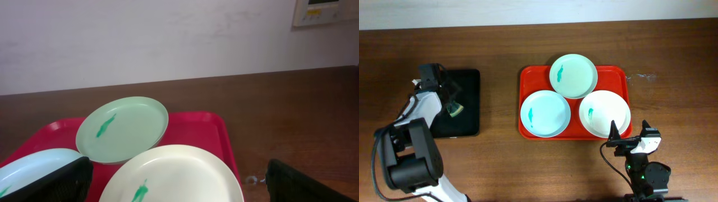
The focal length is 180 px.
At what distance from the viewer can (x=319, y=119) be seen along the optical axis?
1.213ft

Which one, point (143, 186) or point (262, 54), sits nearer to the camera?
point (143, 186)

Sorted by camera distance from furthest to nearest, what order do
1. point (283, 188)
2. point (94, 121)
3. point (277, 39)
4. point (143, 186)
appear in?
1. point (277, 39)
2. point (94, 121)
3. point (143, 186)
4. point (283, 188)

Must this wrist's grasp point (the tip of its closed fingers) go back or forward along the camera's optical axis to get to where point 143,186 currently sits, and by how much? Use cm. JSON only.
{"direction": "forward", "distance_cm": 17.7}

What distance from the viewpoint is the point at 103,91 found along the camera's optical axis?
606 millimetres

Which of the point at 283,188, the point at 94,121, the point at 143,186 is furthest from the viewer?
the point at 94,121

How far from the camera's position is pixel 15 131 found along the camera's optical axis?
449 millimetres

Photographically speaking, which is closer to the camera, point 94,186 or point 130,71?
point 94,186

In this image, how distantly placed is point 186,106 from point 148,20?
0.905ft

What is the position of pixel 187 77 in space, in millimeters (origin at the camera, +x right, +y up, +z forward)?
(33, 74, 616)

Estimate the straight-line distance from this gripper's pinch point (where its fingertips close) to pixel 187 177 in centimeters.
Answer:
20.1

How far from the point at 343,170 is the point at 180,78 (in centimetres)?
45.7

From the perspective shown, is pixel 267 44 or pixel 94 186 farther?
pixel 267 44

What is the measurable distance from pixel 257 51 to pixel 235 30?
99 millimetres

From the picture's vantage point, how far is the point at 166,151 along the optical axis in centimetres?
31.1

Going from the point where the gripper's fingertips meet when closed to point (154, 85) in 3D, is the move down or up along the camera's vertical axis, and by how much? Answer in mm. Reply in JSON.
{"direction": "up", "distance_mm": 83}

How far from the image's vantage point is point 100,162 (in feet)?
1.02

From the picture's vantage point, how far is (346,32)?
525 millimetres

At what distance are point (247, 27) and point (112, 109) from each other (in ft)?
1.44

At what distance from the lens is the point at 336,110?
1.271ft

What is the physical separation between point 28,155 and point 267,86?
57.5 cm

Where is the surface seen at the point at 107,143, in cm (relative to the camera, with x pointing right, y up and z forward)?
(-14.0, -8.6, 36.4)

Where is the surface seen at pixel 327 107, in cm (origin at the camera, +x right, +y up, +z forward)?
(33.2, -1.6, 40.0)

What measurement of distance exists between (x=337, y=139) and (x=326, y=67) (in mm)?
371

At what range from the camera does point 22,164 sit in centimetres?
32.3

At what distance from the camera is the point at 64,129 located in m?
0.43

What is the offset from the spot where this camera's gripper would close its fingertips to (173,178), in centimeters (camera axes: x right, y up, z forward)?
(-0.6, -8.6, 18.4)
